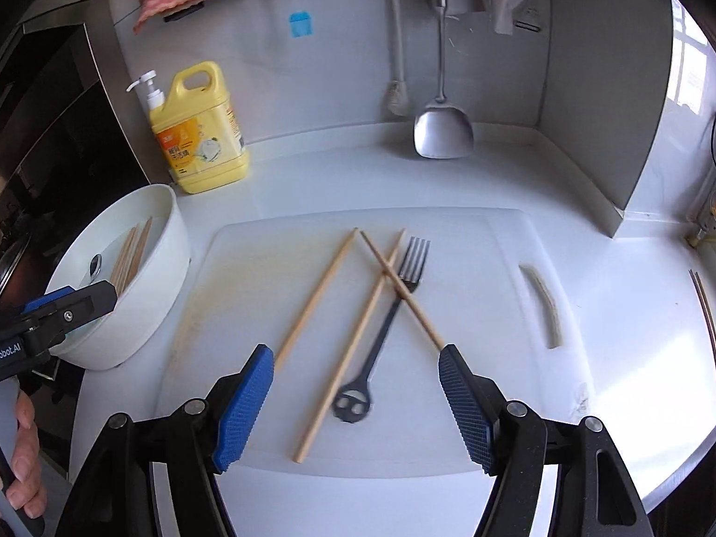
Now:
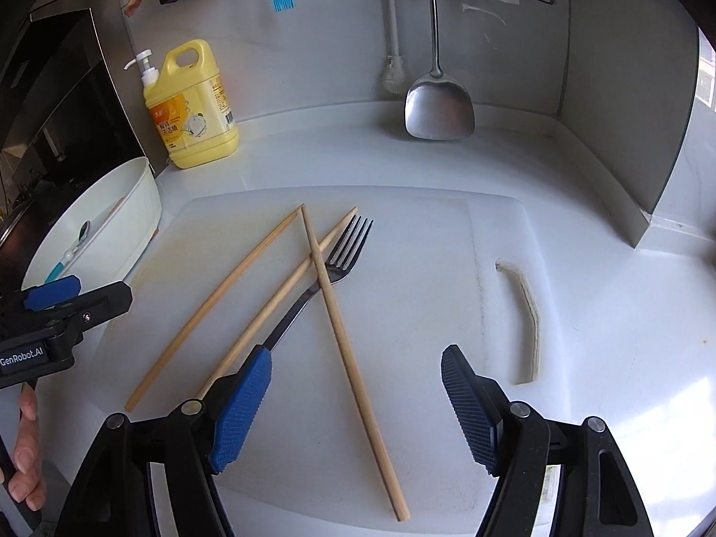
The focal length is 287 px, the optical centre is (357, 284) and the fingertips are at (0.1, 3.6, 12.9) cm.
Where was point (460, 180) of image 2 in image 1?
[472, 196]
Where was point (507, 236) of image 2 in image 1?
[521, 243]
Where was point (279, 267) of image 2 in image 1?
[357, 286]
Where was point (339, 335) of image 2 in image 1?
[433, 335]
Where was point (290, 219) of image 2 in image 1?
[349, 242]
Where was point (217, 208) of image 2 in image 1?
[260, 234]
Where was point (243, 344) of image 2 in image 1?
[350, 354]
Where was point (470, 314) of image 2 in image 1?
[512, 305]
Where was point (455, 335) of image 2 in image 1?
[504, 323]
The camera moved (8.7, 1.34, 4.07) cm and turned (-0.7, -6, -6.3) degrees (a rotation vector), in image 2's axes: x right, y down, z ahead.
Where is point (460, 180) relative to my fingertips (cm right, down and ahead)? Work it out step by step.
Match in image 1: (472, 196)
Lens distortion: too large to triangulate
Depth ≈ 28.4 cm
Right of the camera ≈ 11.3 cm
Down from the camera ≈ -11.3 cm
From the fingertips = (right, down, depth) − fingertips = (11.3, -11.3, 28.4) − (0.1, 3.6, 12.9) = (11.2, -14.9, 15.5) cm
Between the fingers? no
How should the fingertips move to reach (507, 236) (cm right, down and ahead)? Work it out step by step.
Match in image 1: (521, 243)
Lens distortion: too large to triangulate
Depth ≈ 21.3 cm
Right of the camera ≈ 12.5 cm
Down from the camera ≈ -4.0 cm
From the fingertips = (right, down, depth) − fingertips = (12.5, -4.0, 21.3) − (0.1, 3.6, 12.9) = (12.4, -7.6, 8.4) cm
Between the fingers? no
